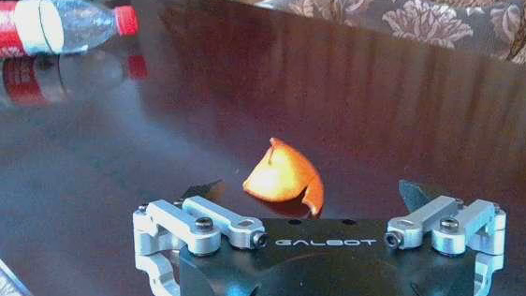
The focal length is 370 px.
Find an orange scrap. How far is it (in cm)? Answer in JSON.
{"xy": [283, 177], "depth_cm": 23.4}
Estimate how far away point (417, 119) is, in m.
0.314
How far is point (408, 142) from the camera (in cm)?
28.7
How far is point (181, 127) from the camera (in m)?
0.305
